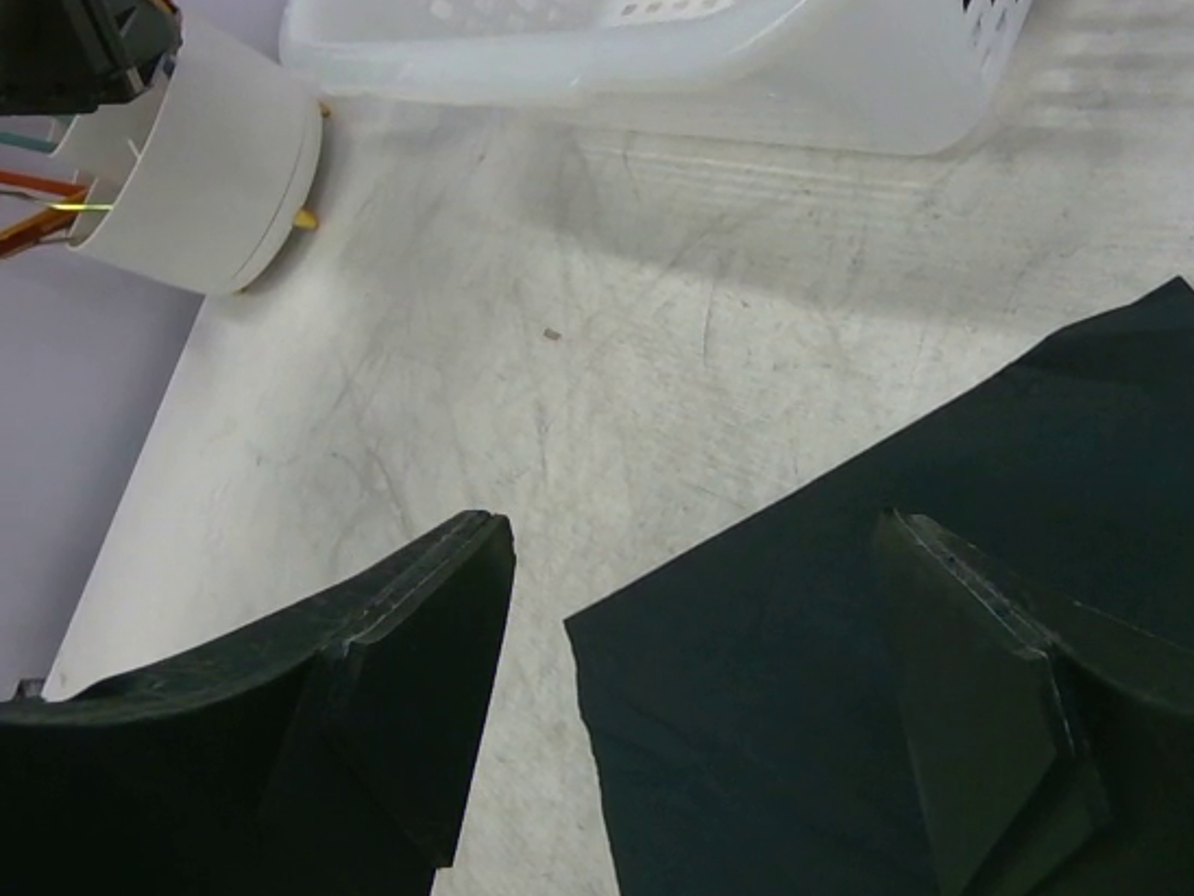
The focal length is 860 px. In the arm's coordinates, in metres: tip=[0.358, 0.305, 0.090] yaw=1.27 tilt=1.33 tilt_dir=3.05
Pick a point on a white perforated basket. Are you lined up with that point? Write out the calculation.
White perforated basket: pixel (874, 20)
Where the gripper would land if lowered vertically: (900, 586)
Gap right in the image ≈ 0.042 m, after correcting for the viewing angle (in raw pixels, the point is left of the landing spot)
Gap up in the image ≈ 0.093 m
Image right, in the arm's axes = (cos(yaw), sin(yaw)) = (cos(1.27), sin(1.27)) = (0.296, 0.955)
Image up, in the arm's axes = (-sin(yaw), cos(yaw)) = (-0.955, 0.296)
Move = gap right × image right + gap up × image up = 0.042 × (0.296, 0.955) + 0.093 × (-0.955, 0.296) = (-0.076, 0.068) m
Target = tip + move = (0.358, 0.305) + (-0.076, 0.068) = (0.282, 0.373) m
Length of the move = √((-0.076)² + 0.068²) = 0.102 m
Lined up (within 0.02 m)? 0.102 ≥ 0.02, so no
